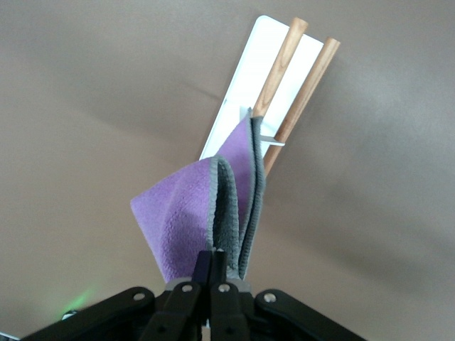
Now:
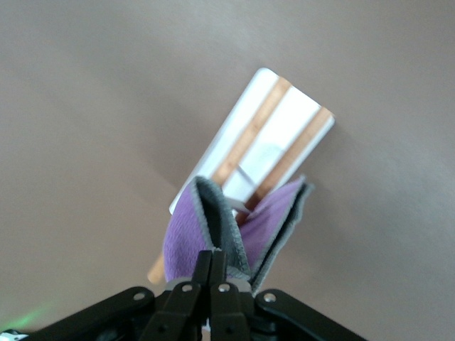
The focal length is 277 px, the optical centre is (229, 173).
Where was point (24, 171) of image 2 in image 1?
[47, 165]
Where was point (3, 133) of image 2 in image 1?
[17, 132]
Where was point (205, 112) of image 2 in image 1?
[213, 69]
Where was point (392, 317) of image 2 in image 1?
[399, 211]
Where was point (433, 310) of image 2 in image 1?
[430, 198]
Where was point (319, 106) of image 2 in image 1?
[316, 42]
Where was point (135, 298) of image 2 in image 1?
on the gripper
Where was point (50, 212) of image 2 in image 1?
[81, 198]
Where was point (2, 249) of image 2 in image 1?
[43, 243]
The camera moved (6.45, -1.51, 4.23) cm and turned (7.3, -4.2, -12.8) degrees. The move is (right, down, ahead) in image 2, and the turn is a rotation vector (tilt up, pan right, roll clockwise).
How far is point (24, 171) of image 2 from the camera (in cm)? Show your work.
Same point in image 1: (47, 165)
Lens distortion: small
Without the rotation = (47, 165) rotated by (-7.3, 4.2, 12.8) degrees = (77, 164)
Parallax in x = 77 - 24 = 53 px
Pixels from centre = 77 - 229 = -152 px
Depth = (focal length × move right - pixels from centre × move ahead) / parallax = (277 × 6.45 - (-152) × 4.23) / 53 = (1786.65 - (-642.96)) / 53 = 2429.61 / 53 = 45.8 cm
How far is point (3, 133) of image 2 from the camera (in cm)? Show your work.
Same point in image 1: (17, 132)
Lens distortion: small
Without the rotation = (17, 132) rotated by (-7.3, 4.2, 12.8) degrees = (61, 128)
Parallax in x = 61 - 3 = 58 px
Pixels from centre = 61 - 229 = -168 px
Depth = (focal length × move right - pixels from centre × move ahead) / parallax = (277 × 6.45 - (-168) × 4.23) / 58 = (1786.65 - (-710.64)) / 58 = 2497.29 / 58 = 43.1 cm
